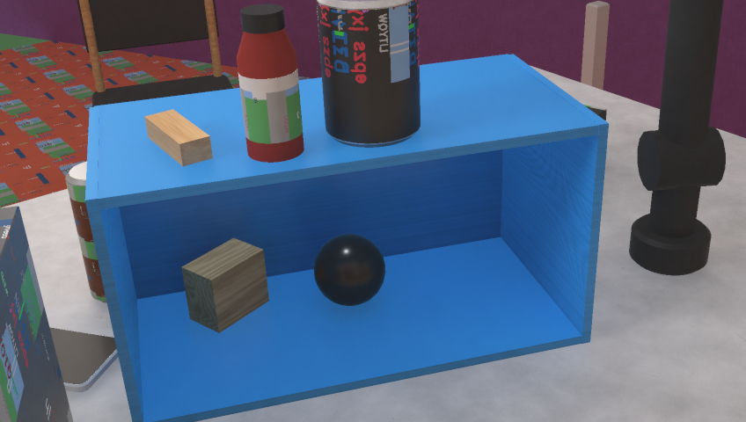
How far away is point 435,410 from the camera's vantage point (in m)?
0.715

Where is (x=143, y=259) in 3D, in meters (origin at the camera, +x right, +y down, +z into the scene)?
(-0.217, 0.046, 0.848)

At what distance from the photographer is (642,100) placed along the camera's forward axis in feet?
11.779

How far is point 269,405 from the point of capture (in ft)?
2.384

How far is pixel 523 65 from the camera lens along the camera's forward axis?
822 mm

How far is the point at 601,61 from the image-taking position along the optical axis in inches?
83.39

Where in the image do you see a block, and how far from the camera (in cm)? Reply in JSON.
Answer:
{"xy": [179, 137], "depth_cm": 65.6}

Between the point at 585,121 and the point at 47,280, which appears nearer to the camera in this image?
the point at 585,121

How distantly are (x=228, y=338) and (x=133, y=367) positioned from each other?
126 mm

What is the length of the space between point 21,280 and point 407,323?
0.351m

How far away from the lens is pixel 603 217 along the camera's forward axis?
988 mm

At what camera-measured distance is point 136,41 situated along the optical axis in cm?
286.8

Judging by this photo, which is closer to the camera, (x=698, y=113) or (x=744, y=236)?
(x=698, y=113)

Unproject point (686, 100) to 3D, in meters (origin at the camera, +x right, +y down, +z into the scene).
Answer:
(0.284, -0.100, 0.810)

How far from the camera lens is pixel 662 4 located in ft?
11.133

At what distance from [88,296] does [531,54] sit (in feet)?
10.135

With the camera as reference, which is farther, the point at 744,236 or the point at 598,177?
the point at 744,236

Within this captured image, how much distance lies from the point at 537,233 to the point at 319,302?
215 millimetres
